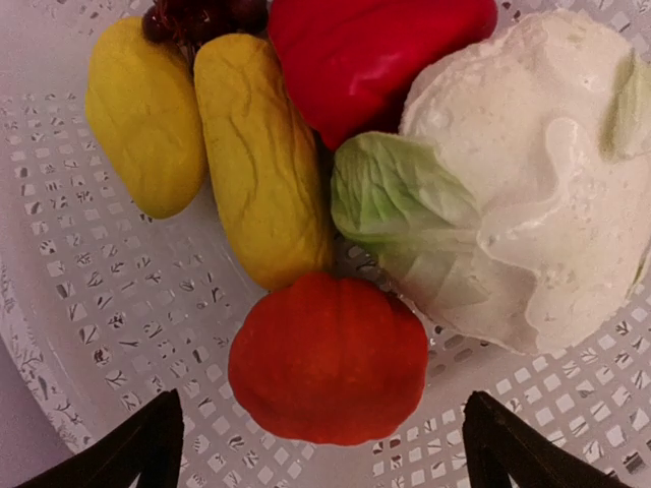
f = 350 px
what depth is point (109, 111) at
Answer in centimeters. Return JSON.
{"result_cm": 13.8}
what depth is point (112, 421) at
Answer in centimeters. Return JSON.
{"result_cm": 10.3}
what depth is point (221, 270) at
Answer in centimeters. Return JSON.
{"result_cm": 18.7}
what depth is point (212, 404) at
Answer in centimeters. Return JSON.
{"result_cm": 14.1}
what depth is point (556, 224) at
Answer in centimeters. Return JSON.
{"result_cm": 7.8}
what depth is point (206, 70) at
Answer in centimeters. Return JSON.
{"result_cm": 12.8}
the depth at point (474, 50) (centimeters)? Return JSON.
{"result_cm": 7.9}
